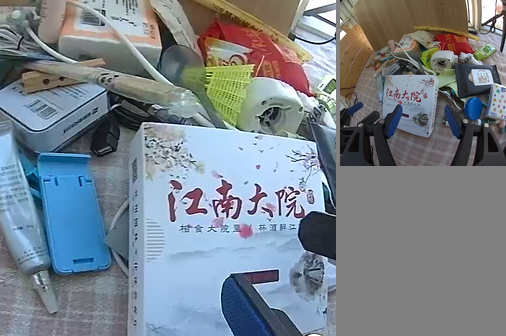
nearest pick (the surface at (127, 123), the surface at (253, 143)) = The surface at (253, 143)
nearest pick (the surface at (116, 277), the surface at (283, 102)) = The surface at (116, 277)
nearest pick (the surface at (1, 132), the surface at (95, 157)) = The surface at (1, 132)
